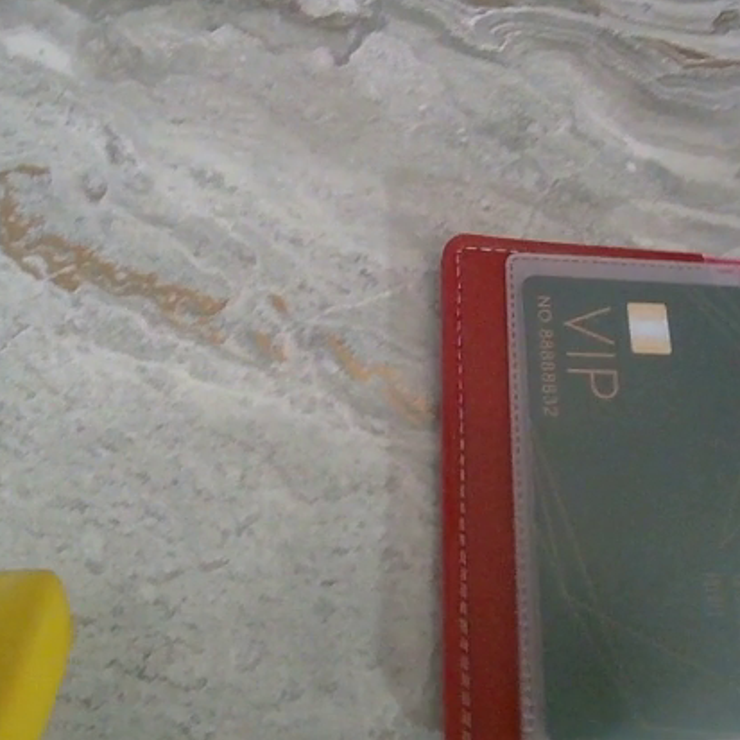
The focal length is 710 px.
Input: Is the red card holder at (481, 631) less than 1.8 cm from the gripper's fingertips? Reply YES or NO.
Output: NO
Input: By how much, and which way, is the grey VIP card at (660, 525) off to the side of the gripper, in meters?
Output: About 0.045 m to the right.
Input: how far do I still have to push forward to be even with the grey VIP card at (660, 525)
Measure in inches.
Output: Looks like 1.4 in.
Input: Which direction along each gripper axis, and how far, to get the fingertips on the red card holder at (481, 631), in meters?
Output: Move 0.011 m to the right, 0.028 m down and 0.022 m forward.
